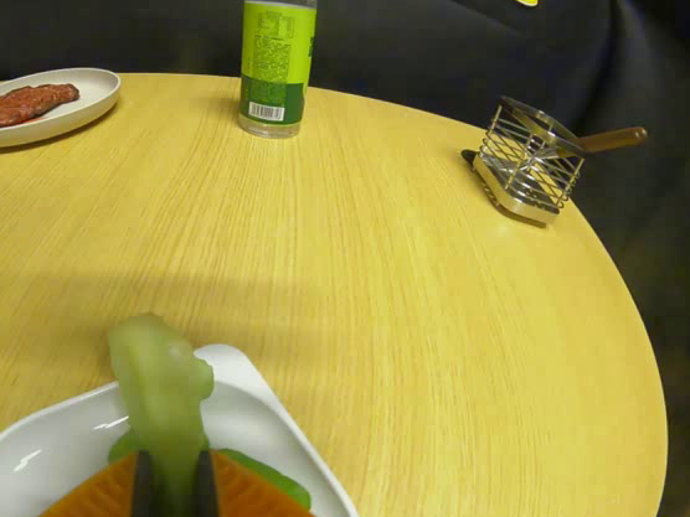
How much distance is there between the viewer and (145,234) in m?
0.231

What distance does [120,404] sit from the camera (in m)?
0.137

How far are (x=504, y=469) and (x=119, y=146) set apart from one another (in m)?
0.399

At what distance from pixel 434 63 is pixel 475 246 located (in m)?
0.415

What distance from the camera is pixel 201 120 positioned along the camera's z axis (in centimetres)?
38.5

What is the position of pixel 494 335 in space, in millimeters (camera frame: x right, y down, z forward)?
(103, 52, 255)

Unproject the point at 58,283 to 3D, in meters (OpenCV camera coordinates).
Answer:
(-0.153, 0.013, 0.181)

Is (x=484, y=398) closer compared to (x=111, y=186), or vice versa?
(x=484, y=398)

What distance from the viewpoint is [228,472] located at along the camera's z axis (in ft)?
0.370

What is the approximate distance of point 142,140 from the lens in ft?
1.083

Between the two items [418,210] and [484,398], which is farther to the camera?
[418,210]

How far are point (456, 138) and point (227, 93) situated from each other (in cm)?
30.2

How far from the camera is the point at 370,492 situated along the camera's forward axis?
0.150 meters

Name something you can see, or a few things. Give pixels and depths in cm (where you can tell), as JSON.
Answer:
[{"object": "pale green leafy stalk", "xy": [160, 386]}, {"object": "white rounded tray", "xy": [46, 455], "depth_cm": 10.9}]

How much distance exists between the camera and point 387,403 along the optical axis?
0.190 m

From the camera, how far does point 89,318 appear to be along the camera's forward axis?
0.171 metres

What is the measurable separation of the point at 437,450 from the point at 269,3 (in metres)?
0.368

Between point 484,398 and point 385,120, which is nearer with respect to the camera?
point 484,398
